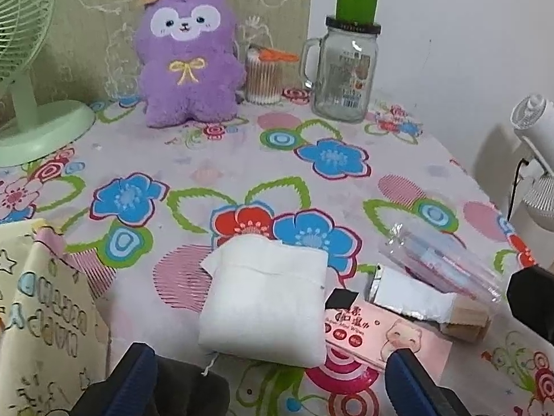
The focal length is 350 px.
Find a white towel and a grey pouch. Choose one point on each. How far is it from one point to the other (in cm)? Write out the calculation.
White towel: at (265, 308), depth ≈ 20.0 cm
Grey pouch: at (180, 404), depth ≈ 14.5 cm
Offset across the image ≈ 5.4 cm
Depth offset = 20.0 - 14.5 = 5.5 cm
Distance = sqrt(offset across the image^2 + depth offset^2) = sqrt(5.4^2 + 5.5^2) = 7.7 cm
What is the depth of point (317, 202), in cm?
31.2
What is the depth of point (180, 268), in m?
0.249
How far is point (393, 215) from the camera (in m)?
0.305
